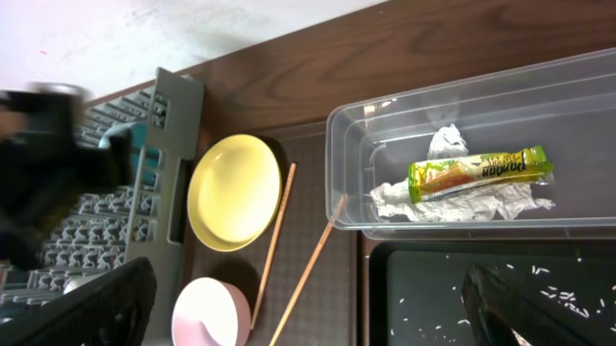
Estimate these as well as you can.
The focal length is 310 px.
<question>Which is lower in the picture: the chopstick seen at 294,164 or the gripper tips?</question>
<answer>In the picture, the gripper tips appear lower than the chopstick seen at 294,164.</answer>
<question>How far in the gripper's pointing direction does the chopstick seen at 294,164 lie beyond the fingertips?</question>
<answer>Estimated 35.5 centimeters.</answer>
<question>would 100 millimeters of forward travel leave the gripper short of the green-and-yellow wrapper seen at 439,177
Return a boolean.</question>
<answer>True</answer>
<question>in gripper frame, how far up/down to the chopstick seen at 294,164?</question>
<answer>You'd move 11.2 centimeters down.</answer>
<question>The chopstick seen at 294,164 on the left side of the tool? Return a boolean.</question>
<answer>True</answer>
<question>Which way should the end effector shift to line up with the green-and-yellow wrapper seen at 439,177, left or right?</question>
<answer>Going by the photo, right.</answer>
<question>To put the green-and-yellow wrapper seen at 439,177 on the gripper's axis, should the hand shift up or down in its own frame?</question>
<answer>Go down.</answer>
